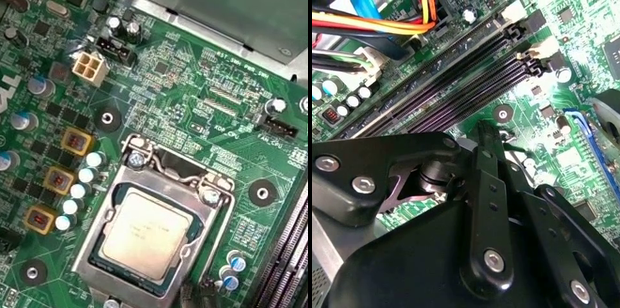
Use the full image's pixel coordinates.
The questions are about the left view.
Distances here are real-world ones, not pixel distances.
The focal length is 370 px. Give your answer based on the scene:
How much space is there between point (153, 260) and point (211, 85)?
0.08 meters

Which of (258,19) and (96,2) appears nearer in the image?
(258,19)

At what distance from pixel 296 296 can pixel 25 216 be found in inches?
4.70

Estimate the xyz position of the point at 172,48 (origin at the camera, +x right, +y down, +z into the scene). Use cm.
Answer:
(0.8, -4.7, 16.4)

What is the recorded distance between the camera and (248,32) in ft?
0.51

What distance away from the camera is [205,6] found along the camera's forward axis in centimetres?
15.1

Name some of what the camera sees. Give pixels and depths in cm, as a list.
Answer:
- metal-framed socket (200, 177): 15.7 cm

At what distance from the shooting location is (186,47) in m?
0.16

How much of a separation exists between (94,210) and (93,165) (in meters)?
0.02

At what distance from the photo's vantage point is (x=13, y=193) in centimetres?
16.6

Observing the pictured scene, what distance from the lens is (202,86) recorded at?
162 mm

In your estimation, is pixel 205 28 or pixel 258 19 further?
pixel 205 28

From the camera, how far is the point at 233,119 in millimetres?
160

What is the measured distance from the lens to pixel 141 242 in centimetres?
15.7

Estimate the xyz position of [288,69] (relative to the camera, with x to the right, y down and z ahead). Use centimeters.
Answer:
(6.2, -3.9, 16.8)

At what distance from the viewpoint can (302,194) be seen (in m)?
0.15
